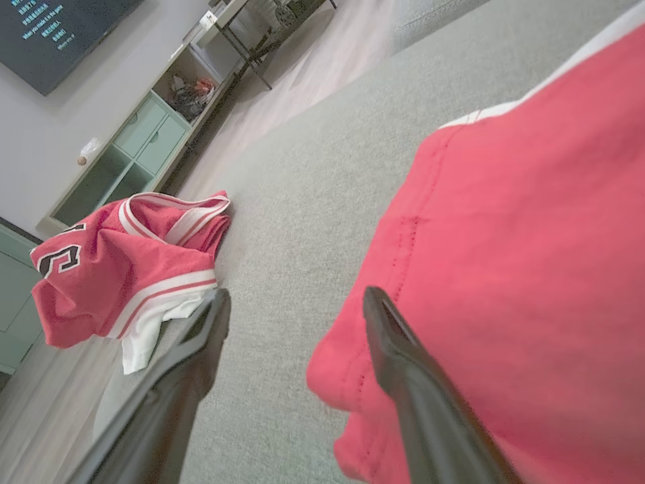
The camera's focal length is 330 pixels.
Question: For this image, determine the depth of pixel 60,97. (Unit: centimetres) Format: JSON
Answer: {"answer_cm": 193.6}

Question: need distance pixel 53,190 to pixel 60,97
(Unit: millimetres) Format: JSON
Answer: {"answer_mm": 587}

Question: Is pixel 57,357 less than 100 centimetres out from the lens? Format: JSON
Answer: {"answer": false}

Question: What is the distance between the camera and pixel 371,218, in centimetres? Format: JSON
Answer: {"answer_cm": 20.8}

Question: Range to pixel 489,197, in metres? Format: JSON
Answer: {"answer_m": 0.111}

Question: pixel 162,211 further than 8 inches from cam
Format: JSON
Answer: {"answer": true}

